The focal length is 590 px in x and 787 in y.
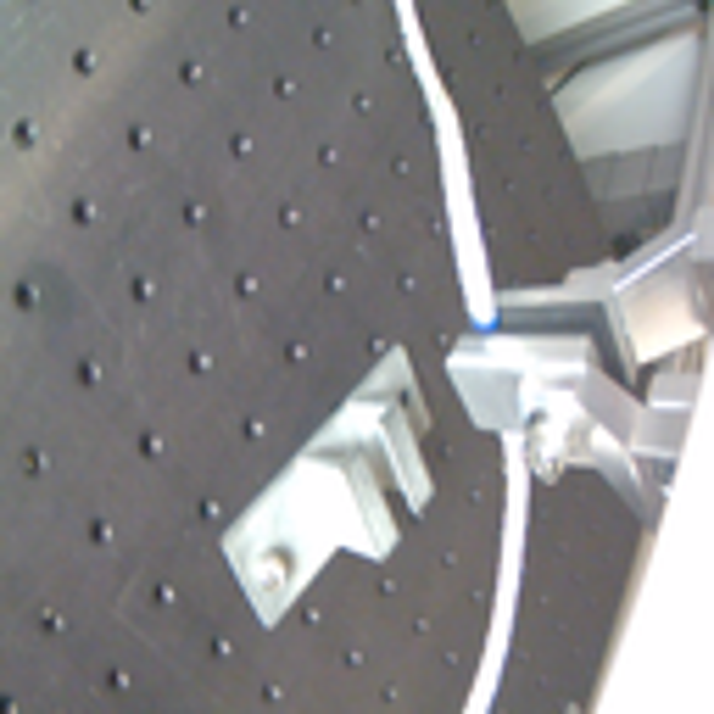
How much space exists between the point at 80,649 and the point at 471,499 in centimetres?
16.7

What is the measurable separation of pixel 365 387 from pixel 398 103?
0.285ft

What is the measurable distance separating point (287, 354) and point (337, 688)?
9.5 cm

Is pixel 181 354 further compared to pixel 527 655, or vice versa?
pixel 527 655

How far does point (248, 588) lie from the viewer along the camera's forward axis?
186mm

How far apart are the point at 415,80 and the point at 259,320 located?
10.5 centimetres

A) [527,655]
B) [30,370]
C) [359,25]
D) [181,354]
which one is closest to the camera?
[30,370]

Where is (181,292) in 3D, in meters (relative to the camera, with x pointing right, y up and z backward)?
(-0.052, 0.016, -0.175)

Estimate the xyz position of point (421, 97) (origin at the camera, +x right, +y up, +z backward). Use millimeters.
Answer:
(28, 82, -235)

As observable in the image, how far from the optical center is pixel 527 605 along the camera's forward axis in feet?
0.911

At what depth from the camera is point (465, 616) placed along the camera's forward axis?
0.250 meters

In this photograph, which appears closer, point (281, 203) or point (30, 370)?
point (30, 370)

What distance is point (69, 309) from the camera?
154mm

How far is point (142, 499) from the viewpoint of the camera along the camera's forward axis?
6.54 inches

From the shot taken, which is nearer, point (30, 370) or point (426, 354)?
point (30, 370)

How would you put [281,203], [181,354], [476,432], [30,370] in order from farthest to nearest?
[476,432]
[281,203]
[181,354]
[30,370]

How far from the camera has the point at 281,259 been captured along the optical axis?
0.196m

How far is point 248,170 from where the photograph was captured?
0.188 metres

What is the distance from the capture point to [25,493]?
0.145 meters

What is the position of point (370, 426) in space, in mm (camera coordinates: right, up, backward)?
(6, -16, -198)

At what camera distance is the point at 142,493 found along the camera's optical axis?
166 millimetres

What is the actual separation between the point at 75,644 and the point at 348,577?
0.323 ft

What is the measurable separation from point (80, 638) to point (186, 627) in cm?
3.4
